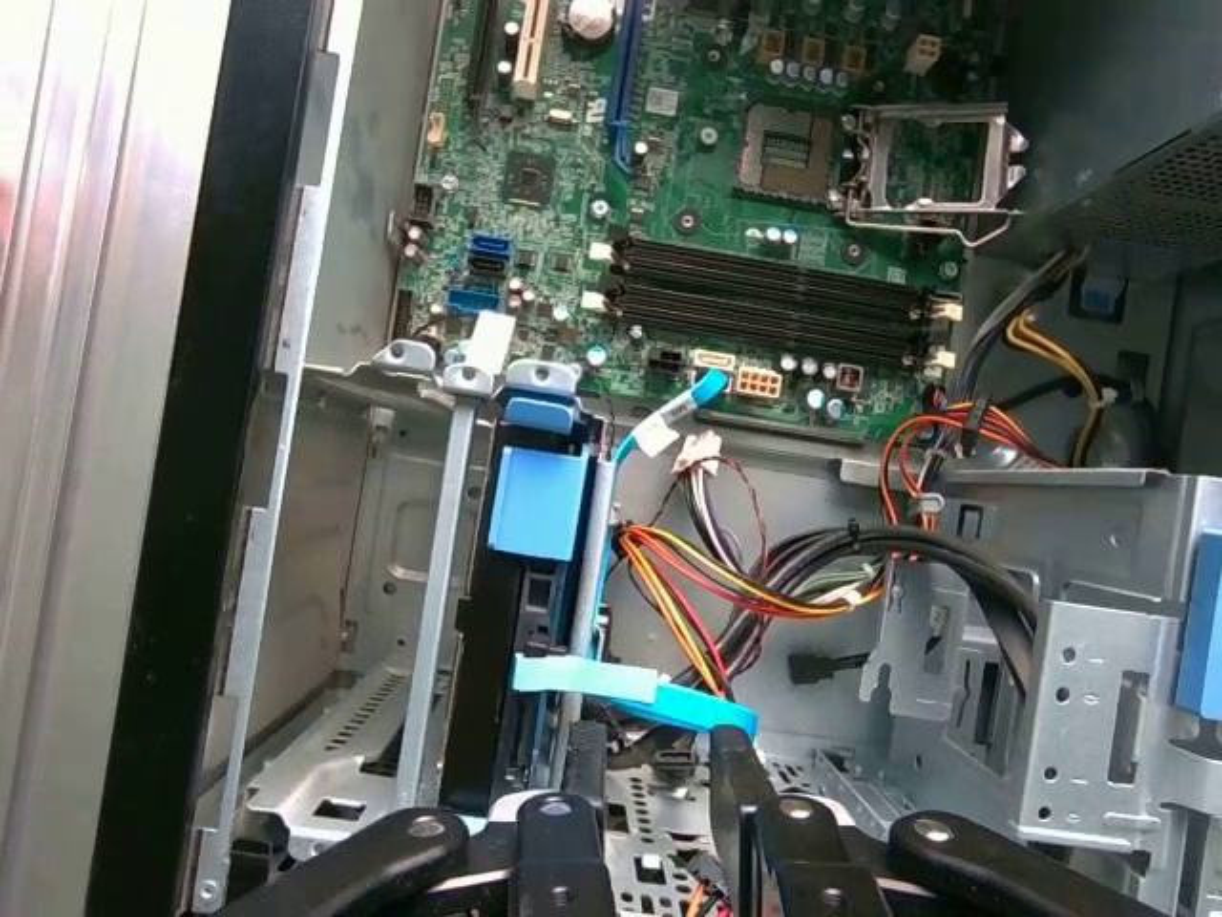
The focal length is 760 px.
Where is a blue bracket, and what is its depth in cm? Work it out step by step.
Position in the image: (634, 688)
Edges: (516, 665), (757, 719)
Size in pixels = sqrt((757 - 516)**2 + (719 - 665)**2) = 247 px
Real size ~ 6.5 cm
Depth = focal length * real size / size in pixels = 760 * 6.5 / 247 = 20.0 cm
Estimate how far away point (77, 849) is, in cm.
34.3
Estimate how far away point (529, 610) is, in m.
0.195
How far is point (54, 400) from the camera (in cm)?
34.3
